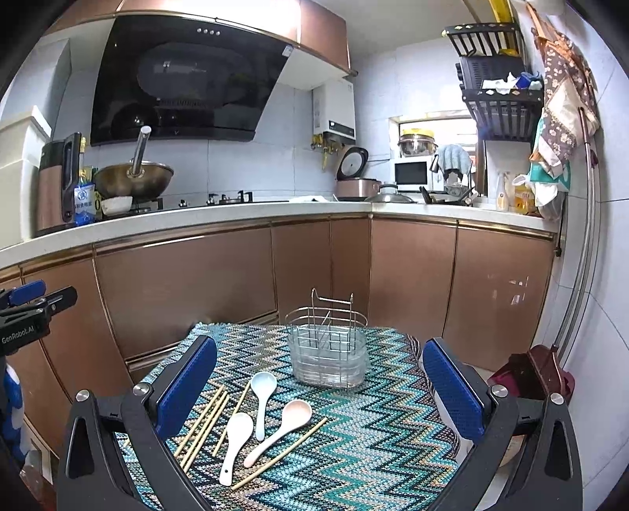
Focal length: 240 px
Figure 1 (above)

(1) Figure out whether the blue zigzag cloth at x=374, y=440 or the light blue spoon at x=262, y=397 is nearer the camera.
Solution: The blue zigzag cloth is the nearer one.
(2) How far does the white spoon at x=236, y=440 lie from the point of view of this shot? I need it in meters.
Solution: Approximately 0.282m.
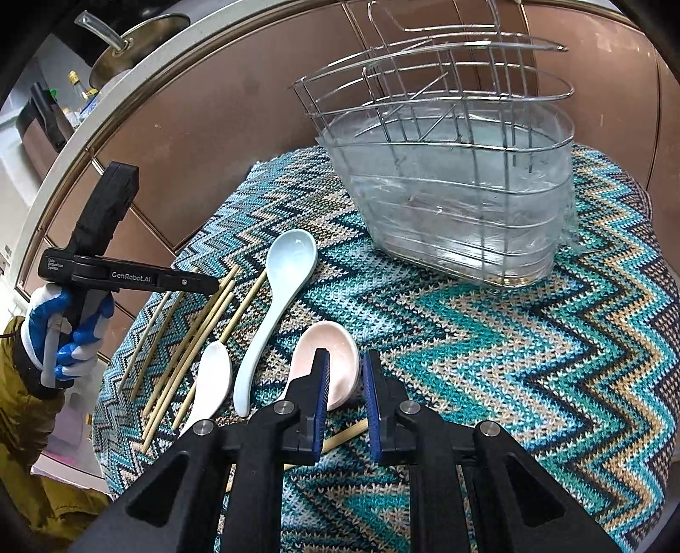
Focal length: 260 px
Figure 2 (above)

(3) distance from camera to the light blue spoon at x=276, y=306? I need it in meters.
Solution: About 0.194m.
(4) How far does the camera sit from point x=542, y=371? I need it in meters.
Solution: I'd say 0.103m.
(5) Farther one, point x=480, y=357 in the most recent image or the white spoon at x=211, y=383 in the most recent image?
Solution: The white spoon at x=211, y=383 in the most recent image is further away.
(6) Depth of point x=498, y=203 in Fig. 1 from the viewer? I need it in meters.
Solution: I'd estimate 1.083m.
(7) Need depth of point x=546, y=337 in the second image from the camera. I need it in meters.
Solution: Approximately 0.112m.
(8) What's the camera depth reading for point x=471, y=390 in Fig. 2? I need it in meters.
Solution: About 0.116m.
